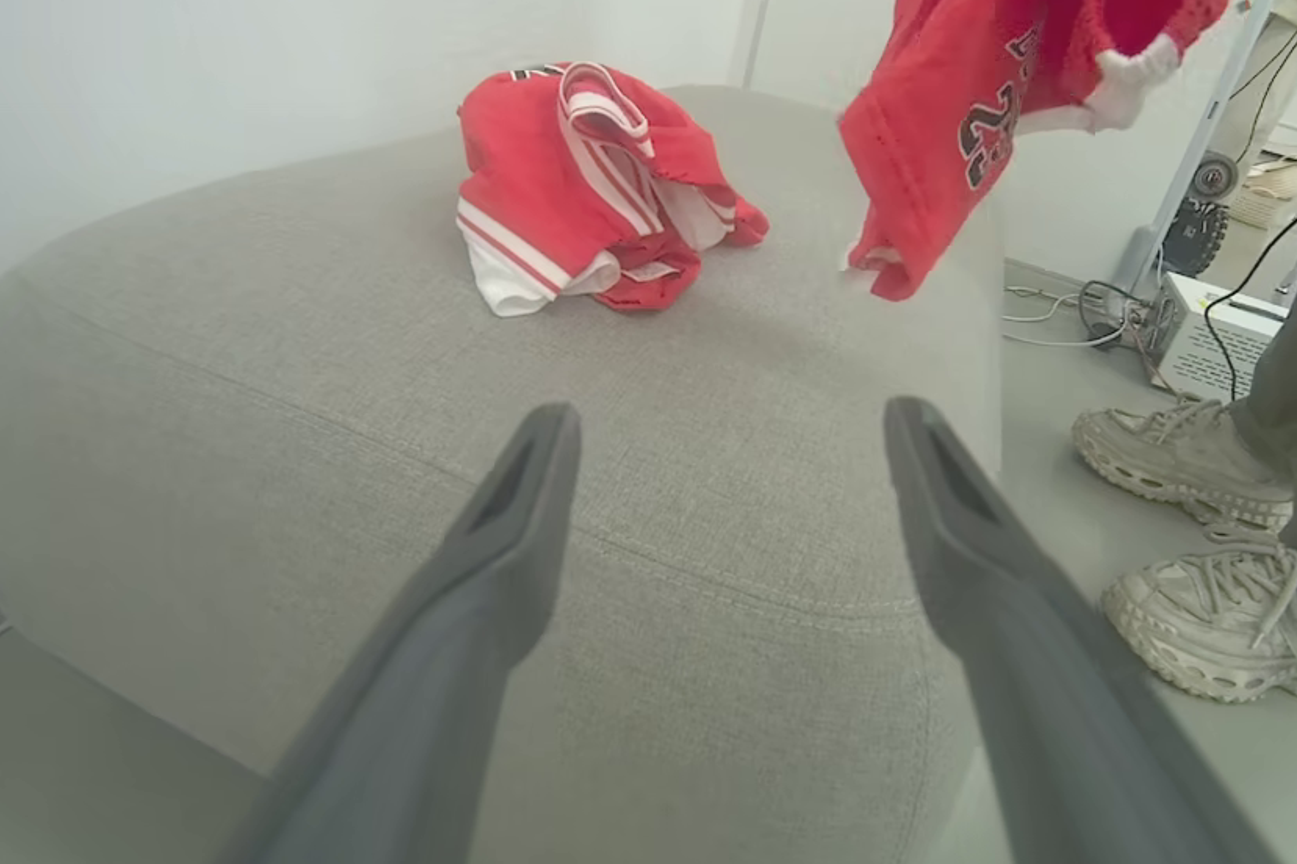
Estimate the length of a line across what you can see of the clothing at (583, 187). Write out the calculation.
Physical span: about 14.1 cm
Edges: (461, 193), (725, 181)
Span in the image = sqrt((725 - 461)^2 + (193 - 181)^2) = 264 px
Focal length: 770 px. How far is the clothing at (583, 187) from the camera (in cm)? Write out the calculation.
Distance from the camera = focal length * physical span / span in the image = 770 * 14.1 / 264 = 41.1 cm
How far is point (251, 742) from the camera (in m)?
0.383
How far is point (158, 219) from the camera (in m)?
0.419
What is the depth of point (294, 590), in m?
0.331
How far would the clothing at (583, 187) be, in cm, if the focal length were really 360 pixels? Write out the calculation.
Distance from the camera = focal length * physical span / span in the image = 360 * 14.1 / 264 = 19.2 cm
